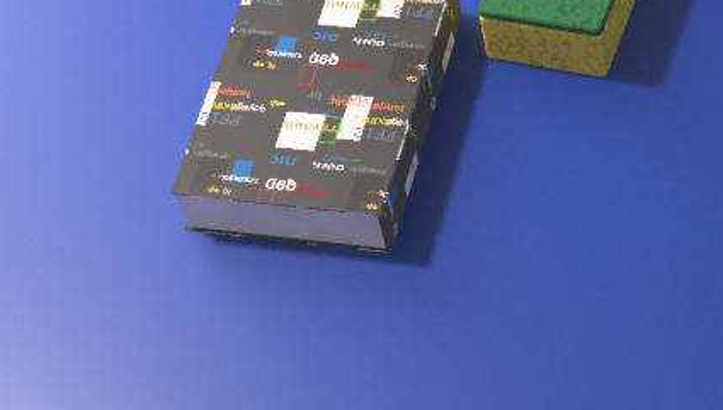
Would the book at (320, 104) be more than 2 metres from the camera in this shot? (Y/N)
N
Guess how far the surface at (458, 404) is from the lens. Give it in metres.
around 1.13 metres
how far away is the book at (320, 104) from the surface at (458, 404)
Give it in metres.
around 0.19 metres
From this vantage point, how far off is the surface at (400, 62)? Give it in metres.
around 1.23 metres
How much is the distance from the surface at (26, 307) to the surface at (155, 230)? Give it in metres.
around 0.08 metres
From the camera, how far is the surface at (26, 307)? Give it in metres.
around 1.22 metres
